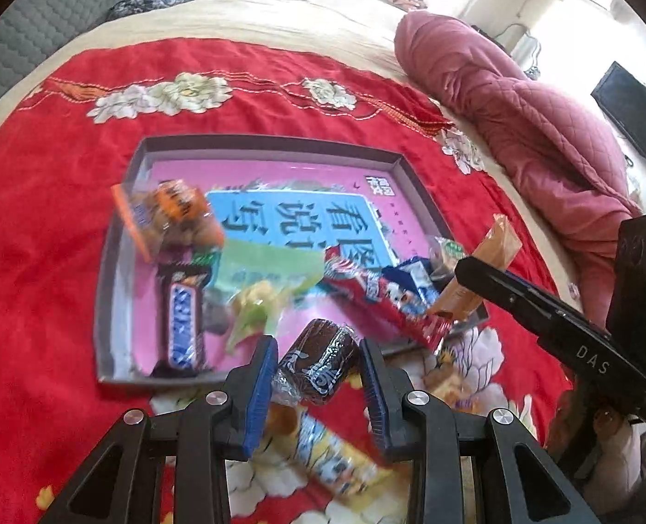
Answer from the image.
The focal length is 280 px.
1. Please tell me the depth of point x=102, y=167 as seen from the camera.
20.7cm
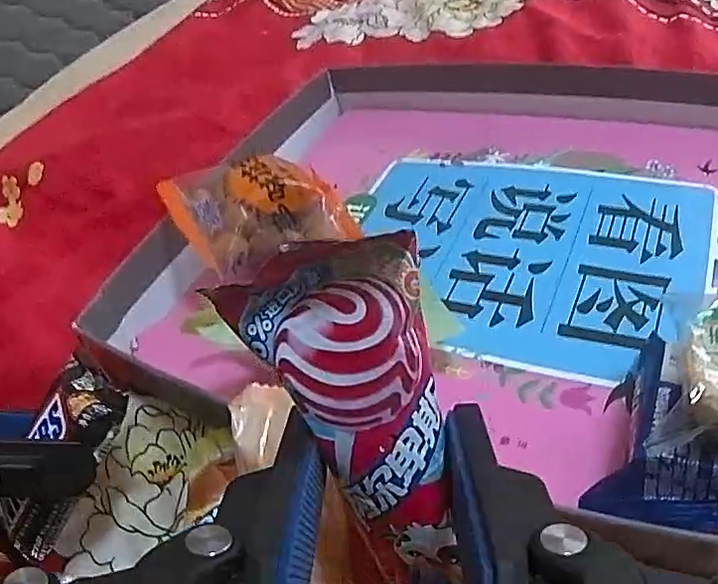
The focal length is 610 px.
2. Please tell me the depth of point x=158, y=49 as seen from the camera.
55.8cm
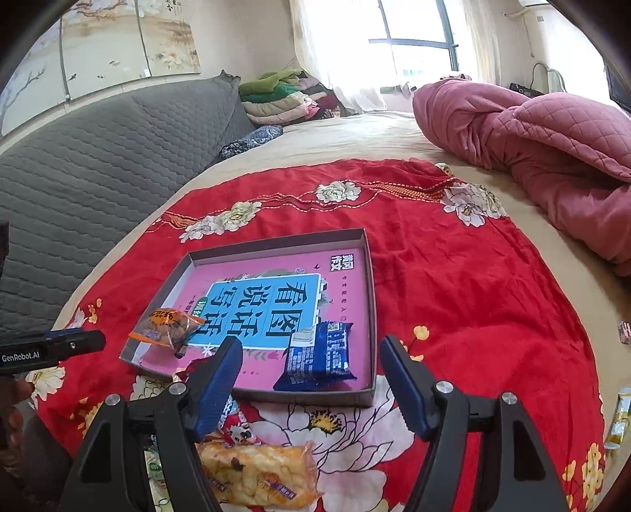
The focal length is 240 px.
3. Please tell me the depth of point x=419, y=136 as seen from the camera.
78.2cm
